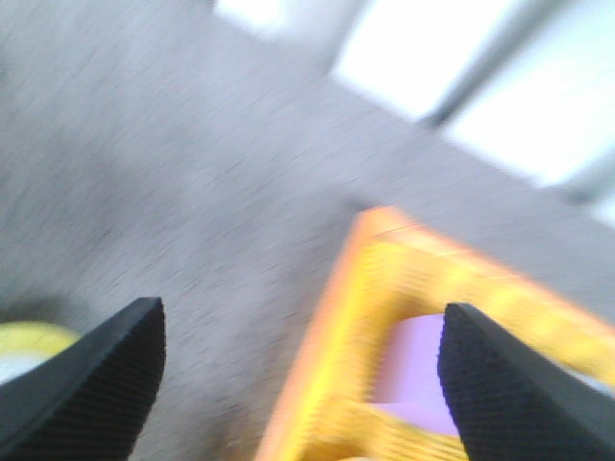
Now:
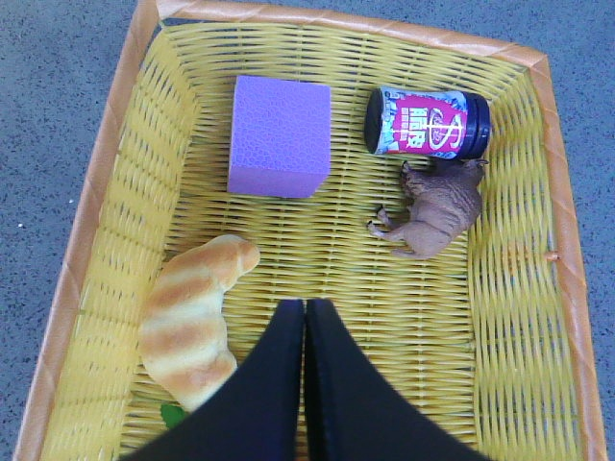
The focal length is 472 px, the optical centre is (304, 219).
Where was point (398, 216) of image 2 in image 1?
out of view
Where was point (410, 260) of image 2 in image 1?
out of view
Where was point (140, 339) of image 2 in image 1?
out of view
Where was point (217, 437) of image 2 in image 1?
on the gripper
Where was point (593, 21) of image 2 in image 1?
out of view
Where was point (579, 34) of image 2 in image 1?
out of view
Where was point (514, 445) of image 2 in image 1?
out of view
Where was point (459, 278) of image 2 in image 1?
out of view
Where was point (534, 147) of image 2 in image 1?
out of view
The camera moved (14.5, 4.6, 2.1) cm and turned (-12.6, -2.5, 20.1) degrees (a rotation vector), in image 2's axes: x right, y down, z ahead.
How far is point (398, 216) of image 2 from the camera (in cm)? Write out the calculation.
In image 1: out of view, so can't triangulate
Depth by eye ≈ 34.4 cm
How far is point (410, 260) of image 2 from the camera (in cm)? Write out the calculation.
In image 1: out of view, so can't triangulate
Depth by eye ≈ 33.7 cm
